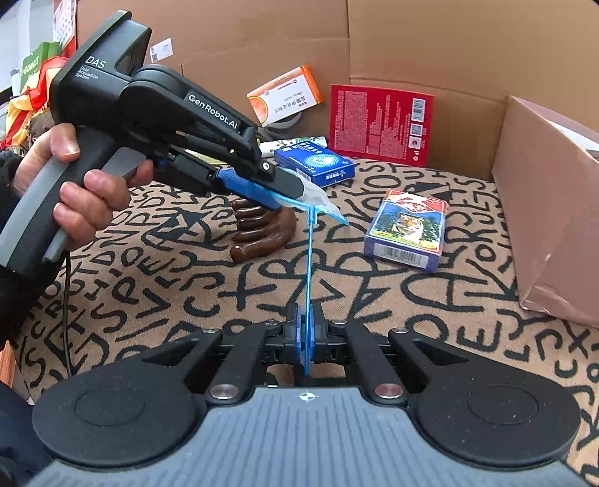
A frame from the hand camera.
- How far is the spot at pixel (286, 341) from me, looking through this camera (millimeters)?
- It's 94mm away.
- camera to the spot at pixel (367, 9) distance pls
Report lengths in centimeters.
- Looks like 27.5cm.
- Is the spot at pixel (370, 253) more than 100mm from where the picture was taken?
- yep
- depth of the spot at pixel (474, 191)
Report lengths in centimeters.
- Roughly 28.5cm.
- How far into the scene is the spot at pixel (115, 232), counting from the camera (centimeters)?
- It's about 26.3cm away.
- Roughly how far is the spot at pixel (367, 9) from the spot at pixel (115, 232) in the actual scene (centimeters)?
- They're about 42.5cm apart.
